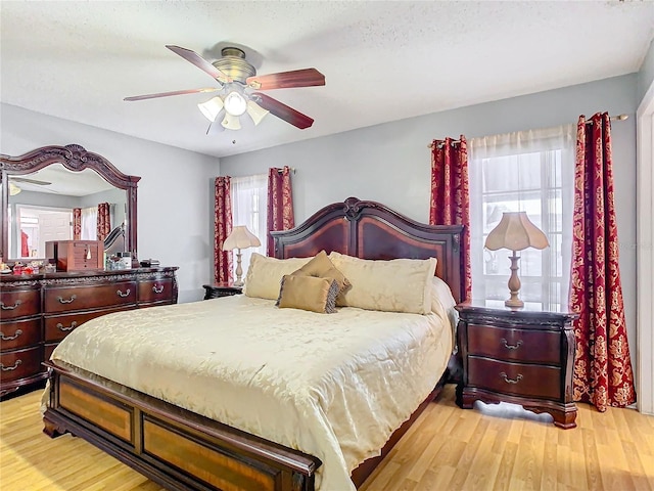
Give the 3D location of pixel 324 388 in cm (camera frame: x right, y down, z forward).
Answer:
(-1, 57, 150)

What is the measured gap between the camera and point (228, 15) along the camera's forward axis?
2092 mm

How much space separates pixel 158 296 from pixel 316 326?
105 inches

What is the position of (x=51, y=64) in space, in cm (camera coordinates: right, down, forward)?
(-195, -128, 265)

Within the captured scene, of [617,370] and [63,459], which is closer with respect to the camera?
[63,459]

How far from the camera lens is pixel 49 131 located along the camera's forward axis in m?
3.69

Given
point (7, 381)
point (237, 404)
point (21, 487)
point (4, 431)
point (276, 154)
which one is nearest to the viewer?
point (237, 404)

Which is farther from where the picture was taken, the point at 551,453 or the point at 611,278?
the point at 611,278

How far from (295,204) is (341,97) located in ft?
5.42

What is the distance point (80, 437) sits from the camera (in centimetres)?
232

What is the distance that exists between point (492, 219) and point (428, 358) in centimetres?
159

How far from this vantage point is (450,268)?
3.37m

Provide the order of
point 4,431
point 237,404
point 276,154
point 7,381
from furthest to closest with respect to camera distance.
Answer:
point 276,154 > point 7,381 > point 4,431 > point 237,404

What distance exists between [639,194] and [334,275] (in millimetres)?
2370

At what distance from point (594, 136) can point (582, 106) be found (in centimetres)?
31

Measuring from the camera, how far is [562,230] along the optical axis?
10.1 feet

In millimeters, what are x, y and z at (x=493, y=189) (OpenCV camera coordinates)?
(1507, -506, 3398)

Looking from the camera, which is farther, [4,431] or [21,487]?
[4,431]

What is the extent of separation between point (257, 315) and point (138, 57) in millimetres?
1942

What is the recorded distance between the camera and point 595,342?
2.87 metres

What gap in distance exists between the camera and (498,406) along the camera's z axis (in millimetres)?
2957

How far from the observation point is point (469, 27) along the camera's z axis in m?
2.24

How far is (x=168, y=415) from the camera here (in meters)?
1.76
